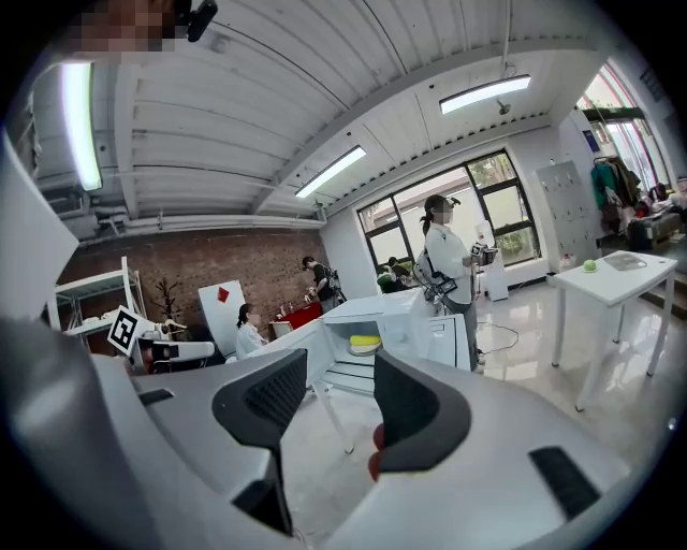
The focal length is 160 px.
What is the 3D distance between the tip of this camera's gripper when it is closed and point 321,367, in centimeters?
69.9

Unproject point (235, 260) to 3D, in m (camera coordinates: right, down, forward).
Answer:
(-1.850, -0.215, 2.479)

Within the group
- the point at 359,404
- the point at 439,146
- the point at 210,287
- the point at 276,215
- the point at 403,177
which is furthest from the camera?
the point at 276,215

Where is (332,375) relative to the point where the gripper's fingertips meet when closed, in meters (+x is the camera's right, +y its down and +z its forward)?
(-0.047, 0.421, 0.572)

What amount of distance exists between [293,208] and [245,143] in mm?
2137

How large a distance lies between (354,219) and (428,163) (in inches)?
77.80

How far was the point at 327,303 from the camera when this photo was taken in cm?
266.5

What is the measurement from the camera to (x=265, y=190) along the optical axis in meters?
2.345

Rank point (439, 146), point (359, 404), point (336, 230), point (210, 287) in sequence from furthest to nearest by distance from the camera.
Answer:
point (336, 230) → point (439, 146) → point (210, 287) → point (359, 404)

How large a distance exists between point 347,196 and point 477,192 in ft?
9.121

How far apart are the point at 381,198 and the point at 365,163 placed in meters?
1.167

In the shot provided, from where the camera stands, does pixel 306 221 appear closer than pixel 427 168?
No

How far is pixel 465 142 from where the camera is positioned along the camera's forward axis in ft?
6.602

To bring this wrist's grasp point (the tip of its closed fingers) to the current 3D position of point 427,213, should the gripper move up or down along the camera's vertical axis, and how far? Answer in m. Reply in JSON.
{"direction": "up", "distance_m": 0.537}

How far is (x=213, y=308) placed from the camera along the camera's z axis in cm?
157.9

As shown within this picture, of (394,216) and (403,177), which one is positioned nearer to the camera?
(403,177)

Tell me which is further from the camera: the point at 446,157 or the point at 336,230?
the point at 336,230

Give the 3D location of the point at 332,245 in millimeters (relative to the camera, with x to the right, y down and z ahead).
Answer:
(-305, -724, 4204)

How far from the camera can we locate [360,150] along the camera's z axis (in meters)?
1.664

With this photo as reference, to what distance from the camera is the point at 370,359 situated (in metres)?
0.659

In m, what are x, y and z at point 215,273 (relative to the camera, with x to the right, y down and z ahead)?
(-2.015, 0.005, 2.161)

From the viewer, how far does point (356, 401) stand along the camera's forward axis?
4.283ft

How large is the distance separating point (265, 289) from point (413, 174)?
142.87 inches

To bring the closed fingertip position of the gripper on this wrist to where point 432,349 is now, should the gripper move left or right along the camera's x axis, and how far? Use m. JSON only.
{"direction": "right", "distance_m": 0.385}

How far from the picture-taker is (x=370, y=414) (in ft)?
3.621

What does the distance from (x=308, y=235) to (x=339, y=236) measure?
0.790 m

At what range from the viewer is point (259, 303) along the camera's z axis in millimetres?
2647
